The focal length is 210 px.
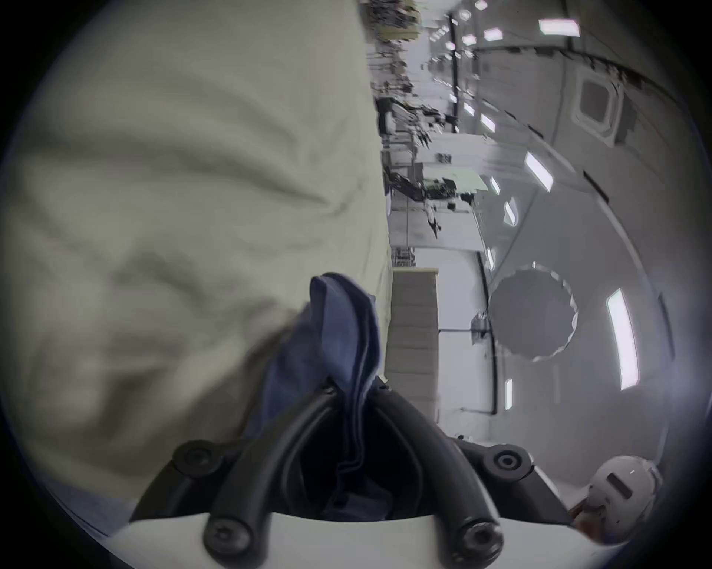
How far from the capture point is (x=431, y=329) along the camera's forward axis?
4.394 ft

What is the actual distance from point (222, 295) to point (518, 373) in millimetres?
7570

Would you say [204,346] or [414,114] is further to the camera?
[414,114]

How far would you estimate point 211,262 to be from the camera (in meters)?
0.105

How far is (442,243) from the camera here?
3035mm

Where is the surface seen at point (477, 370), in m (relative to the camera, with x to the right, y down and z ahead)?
(3.934, 2.773, 5.748)

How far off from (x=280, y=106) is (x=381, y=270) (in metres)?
0.834

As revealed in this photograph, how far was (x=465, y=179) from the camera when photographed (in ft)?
11.424

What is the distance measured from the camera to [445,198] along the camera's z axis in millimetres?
2448

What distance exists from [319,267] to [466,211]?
400.1 centimetres

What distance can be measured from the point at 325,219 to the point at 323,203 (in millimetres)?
23

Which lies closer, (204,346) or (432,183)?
(204,346)

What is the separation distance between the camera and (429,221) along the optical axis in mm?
2716

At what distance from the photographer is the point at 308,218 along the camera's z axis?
226mm

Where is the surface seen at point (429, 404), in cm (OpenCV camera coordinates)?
(43.9, 70.8, 107.5)

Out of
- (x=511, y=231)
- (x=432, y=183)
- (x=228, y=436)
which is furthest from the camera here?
(x=511, y=231)

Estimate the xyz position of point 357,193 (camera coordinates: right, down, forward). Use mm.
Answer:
(3, -206, 440)

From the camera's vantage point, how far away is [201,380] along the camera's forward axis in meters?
0.097

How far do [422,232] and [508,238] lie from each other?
7.041 meters

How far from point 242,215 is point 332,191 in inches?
7.64

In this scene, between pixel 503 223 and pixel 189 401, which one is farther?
pixel 503 223

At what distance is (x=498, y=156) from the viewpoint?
14.717 ft

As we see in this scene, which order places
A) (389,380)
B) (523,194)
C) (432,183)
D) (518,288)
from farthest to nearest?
(523,194)
(432,183)
(518,288)
(389,380)
